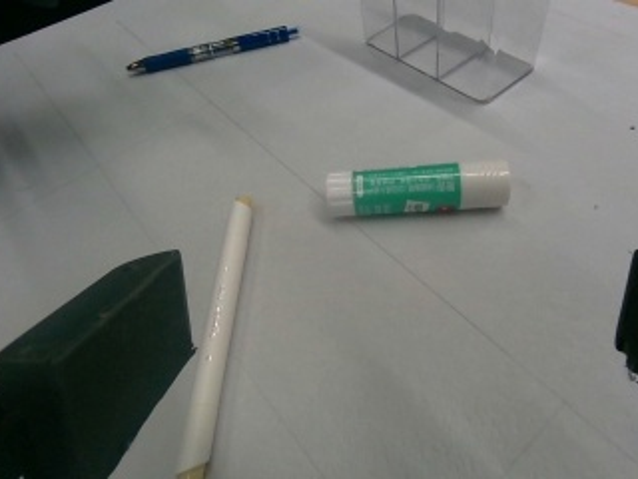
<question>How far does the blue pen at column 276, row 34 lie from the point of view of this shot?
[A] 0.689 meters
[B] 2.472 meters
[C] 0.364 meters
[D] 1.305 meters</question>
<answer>[C] 0.364 meters</answer>
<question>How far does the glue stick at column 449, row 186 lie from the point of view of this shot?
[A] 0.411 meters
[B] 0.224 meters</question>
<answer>[B] 0.224 meters</answer>
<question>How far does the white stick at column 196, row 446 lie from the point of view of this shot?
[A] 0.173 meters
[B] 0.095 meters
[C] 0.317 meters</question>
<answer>[A] 0.173 meters</answer>
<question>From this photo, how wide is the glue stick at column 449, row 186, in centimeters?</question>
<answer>2.4 centimeters</answer>
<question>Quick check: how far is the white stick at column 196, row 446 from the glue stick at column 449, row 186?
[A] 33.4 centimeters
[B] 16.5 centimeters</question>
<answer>[B] 16.5 centimeters</answer>
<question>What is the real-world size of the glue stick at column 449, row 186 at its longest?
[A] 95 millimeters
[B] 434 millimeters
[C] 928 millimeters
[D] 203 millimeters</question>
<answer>[A] 95 millimeters</answer>
